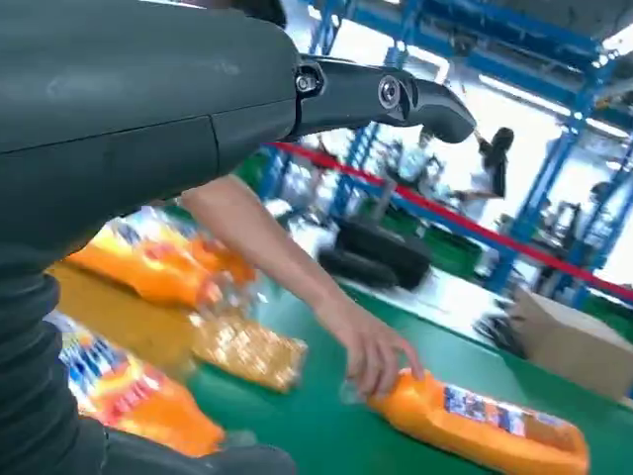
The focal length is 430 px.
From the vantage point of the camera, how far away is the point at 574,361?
744 millimetres

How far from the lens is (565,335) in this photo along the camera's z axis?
74.3cm

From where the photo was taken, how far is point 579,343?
0.739 meters

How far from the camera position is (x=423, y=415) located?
17.31 inches

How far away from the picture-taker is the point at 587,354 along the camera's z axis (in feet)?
2.421
